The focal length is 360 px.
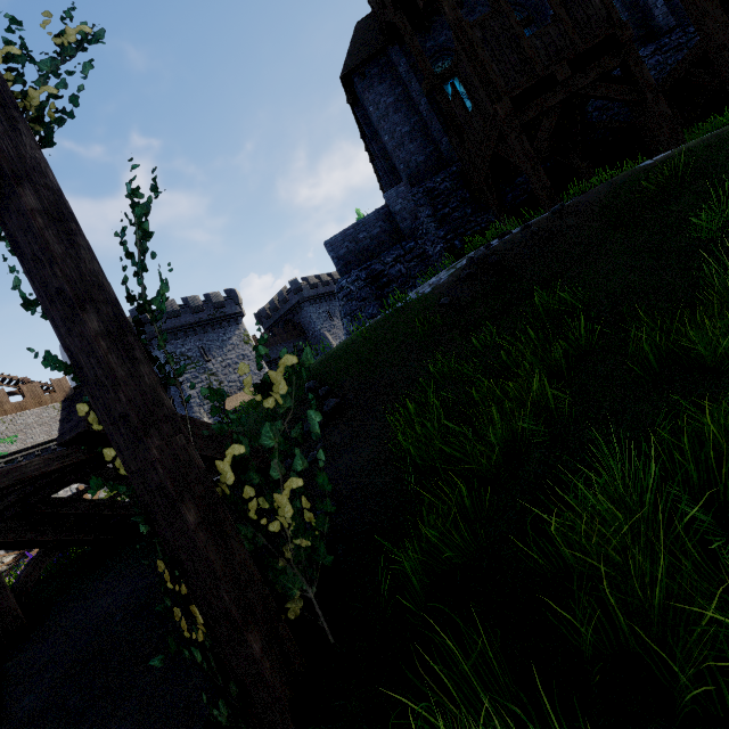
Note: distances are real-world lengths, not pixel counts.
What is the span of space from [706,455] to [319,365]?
20.5 feet

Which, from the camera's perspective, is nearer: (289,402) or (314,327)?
(289,402)

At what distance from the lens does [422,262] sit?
15.2 meters

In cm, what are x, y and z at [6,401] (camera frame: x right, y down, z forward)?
(-2560, 265, 2605)

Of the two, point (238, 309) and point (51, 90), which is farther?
point (238, 309)

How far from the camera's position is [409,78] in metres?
15.8

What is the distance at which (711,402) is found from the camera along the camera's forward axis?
2.84 meters

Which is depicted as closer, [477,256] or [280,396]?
[280,396]

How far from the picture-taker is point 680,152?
5844 mm

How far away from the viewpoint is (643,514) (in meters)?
2.21

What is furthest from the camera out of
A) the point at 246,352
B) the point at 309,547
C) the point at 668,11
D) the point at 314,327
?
the point at 314,327

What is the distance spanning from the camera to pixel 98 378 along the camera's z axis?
2.24 m

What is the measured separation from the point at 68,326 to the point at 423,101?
1806cm

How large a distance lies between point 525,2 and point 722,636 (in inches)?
856

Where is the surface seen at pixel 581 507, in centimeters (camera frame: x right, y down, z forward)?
(140, 92, 235)

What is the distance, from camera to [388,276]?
15461 mm

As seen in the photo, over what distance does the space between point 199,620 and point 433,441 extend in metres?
2.58

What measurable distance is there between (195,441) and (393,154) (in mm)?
16391

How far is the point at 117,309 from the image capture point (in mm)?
2492

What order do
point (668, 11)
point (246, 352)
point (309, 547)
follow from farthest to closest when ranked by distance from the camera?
point (246, 352) → point (668, 11) → point (309, 547)

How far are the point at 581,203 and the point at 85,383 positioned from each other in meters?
7.63

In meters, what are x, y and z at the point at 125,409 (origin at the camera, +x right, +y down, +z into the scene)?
(-1.45, 0.27, 2.22)

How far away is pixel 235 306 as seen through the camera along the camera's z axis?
136 feet
